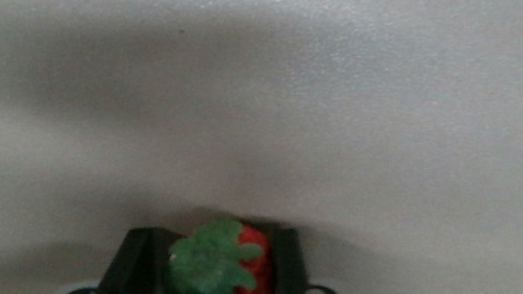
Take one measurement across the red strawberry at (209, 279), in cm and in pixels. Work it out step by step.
Real span ≈ 2.9 cm
Edge pixels: (164, 279), (273, 279)
Apparent span = 273 - 164 = 109 px
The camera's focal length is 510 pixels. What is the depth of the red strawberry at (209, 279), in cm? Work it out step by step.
Depth = focal length × real span / apparent span = 510 × 2.9 / 109 = 13.6 cm
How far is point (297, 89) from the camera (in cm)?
14.5
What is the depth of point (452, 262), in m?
0.153
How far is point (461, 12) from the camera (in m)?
0.146
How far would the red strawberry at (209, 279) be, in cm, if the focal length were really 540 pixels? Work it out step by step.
Depth = focal length × real span / apparent span = 540 × 2.9 / 109 = 14.4 cm
